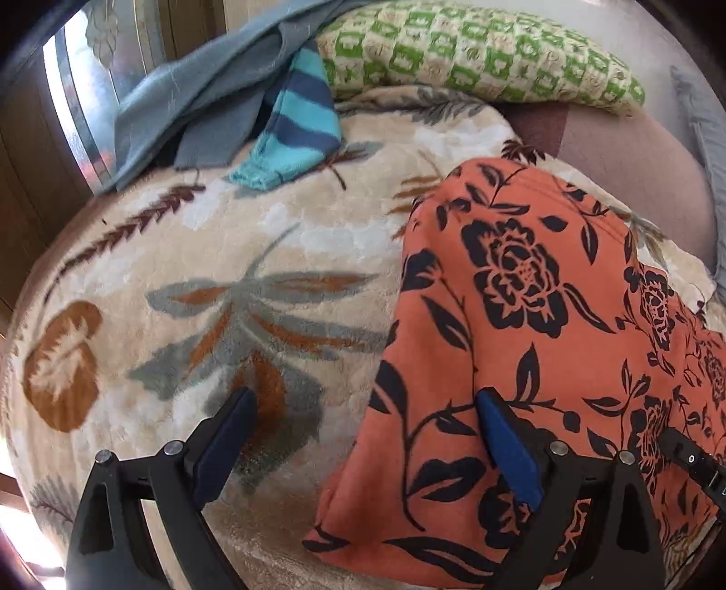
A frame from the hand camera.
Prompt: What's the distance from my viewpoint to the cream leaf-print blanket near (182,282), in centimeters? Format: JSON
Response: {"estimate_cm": 16.5}

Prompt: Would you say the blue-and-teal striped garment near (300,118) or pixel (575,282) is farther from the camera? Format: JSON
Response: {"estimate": "blue-and-teal striped garment near (300,118)"}

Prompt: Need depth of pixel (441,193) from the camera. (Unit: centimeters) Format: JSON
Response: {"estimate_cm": 16.8}

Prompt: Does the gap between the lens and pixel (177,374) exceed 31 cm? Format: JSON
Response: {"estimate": false}

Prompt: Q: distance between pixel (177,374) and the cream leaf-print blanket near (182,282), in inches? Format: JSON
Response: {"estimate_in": 2.8}

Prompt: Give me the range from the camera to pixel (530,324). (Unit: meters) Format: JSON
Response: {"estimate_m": 0.123}

